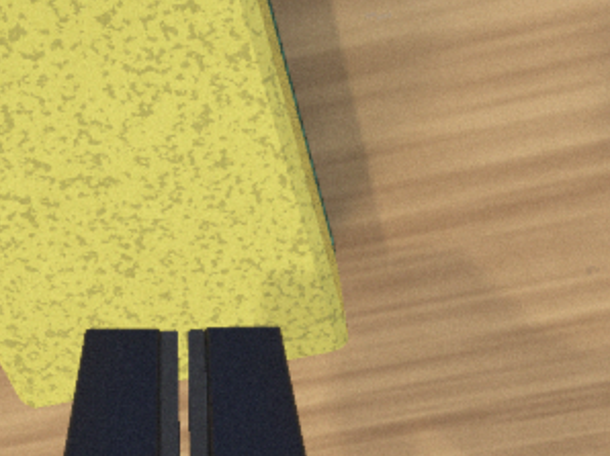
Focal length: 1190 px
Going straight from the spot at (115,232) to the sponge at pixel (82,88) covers 26 mm.
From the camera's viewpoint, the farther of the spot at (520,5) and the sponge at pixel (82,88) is the spot at (520,5).
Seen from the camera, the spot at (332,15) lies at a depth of 183 mm.
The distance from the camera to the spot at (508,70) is 193 mm.
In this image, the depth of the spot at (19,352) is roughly 189 mm.
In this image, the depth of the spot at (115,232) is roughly 174 mm.
